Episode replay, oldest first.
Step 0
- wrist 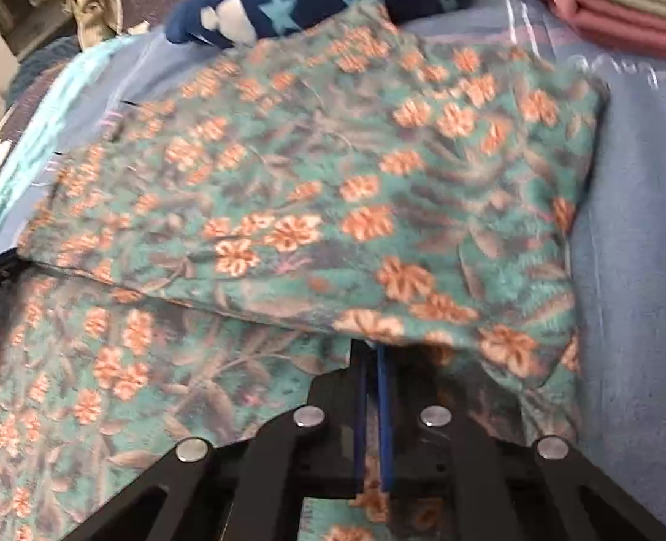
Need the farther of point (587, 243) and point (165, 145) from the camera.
point (165, 145)
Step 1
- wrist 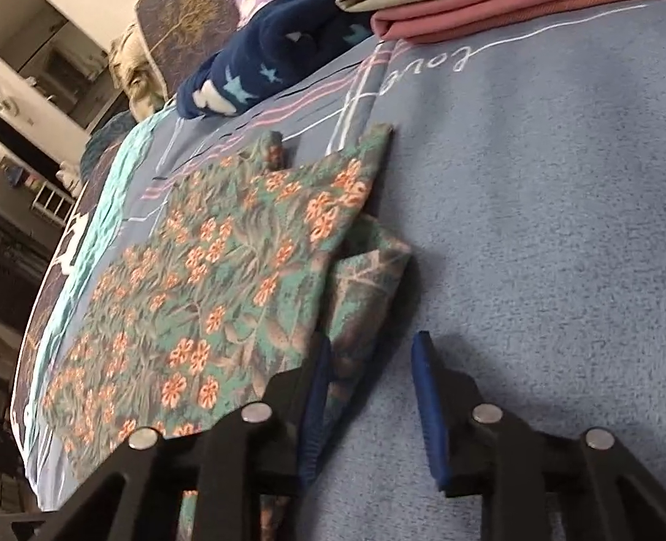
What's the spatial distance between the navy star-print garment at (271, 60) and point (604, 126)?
32.8 centimetres
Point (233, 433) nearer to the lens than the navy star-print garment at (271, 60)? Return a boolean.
true
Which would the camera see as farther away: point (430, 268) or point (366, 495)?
point (430, 268)
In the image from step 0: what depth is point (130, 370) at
15.0 centimetres
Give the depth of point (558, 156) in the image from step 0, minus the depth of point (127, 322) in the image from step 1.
-18.8 centimetres
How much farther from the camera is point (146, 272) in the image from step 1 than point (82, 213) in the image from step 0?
8.7 centimetres
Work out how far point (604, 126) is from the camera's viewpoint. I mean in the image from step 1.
10.3 centimetres
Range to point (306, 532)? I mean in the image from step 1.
11.2 centimetres
